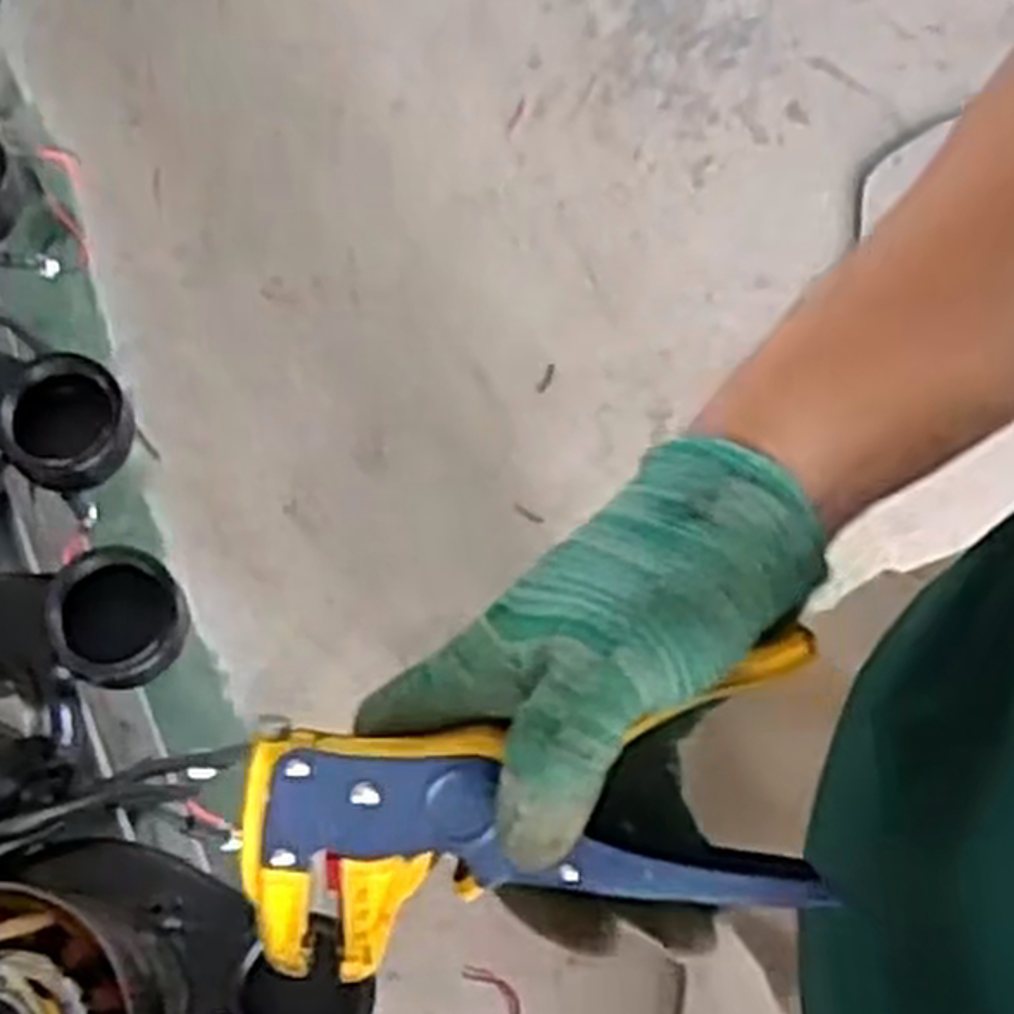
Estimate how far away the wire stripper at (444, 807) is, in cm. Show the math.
Opposite edges: (248, 751), (813, 658)
Actual size ~ 16.4 cm
Size in the image = sqrt((813 - 248)**2 + (751 - 658)**2) = 573 px
Focal length ~ 1360 px
Depth = focal length * actual size / size in the image = 1360 * 16.4 / 573 = 38.9 cm
